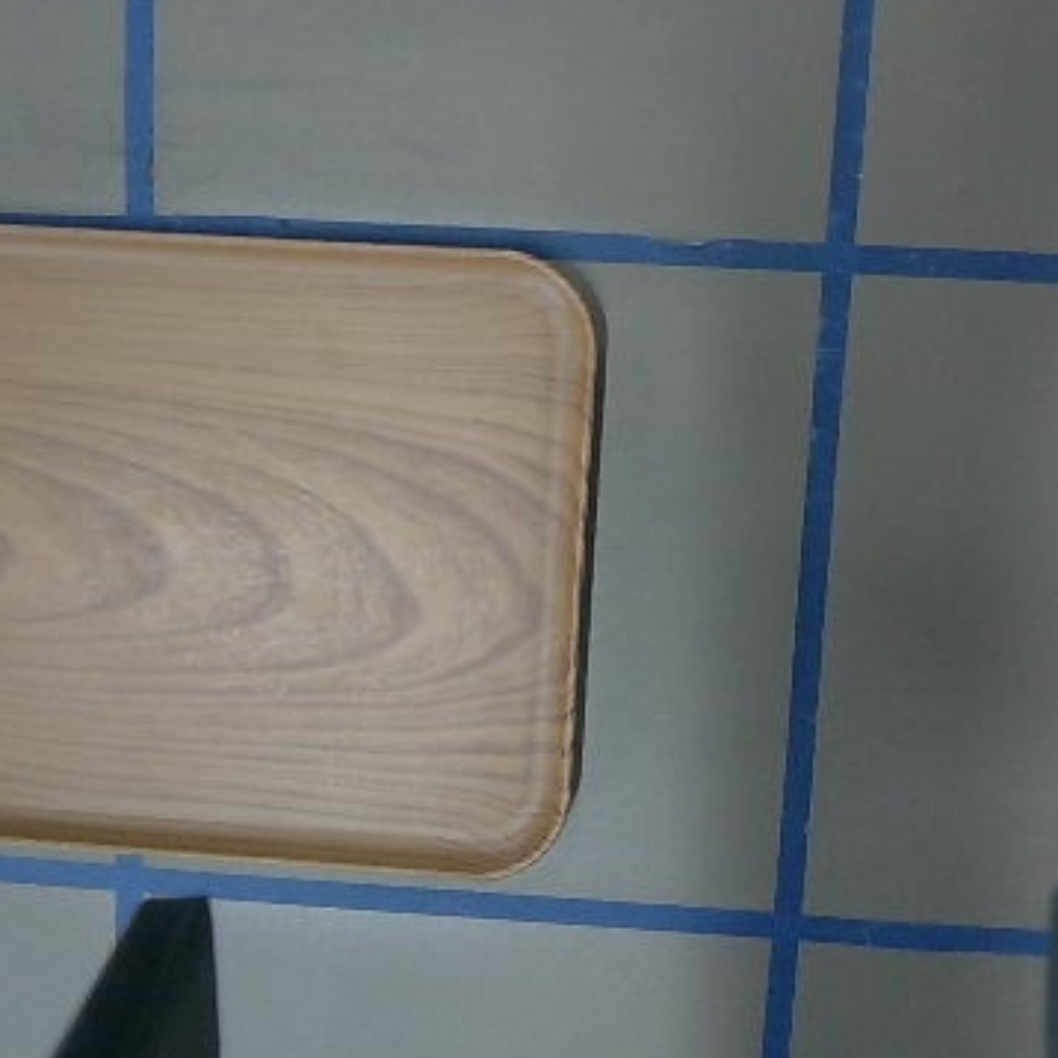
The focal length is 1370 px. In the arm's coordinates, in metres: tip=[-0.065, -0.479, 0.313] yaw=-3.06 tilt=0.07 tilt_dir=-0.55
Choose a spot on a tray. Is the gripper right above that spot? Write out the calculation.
Tray: at (164, 542)
Going straight down, the gripper lands at: (610, 531)
Gap right in the image ~ -0.161 m
Gap up in the image ~ -0.001 m
Image right, in the arm's axes = (cos(yaw), sin(yaw)) = (cos(-3.06), sin(-3.06)) = (-0.997, -0.082)
Image up, in the arm's axes = (-sin(yaw), cos(yaw)) = (0.082, -0.997)
Move = gap right * image right + gap up * image up = -0.161 * (-0.997, -0.082) + (-0.001) * (0.082, -0.997) = (0.160, 0.014) m
New position = tip + move = (-0.065, -0.479) + (0.160, 0.014) = (0.095, -0.465) m
Length of the move = sqrt(0.160**2 + 0.014**2) = 0.161 m
Lined up (within 0.02 m)? 0.161 >= 0.02, so no
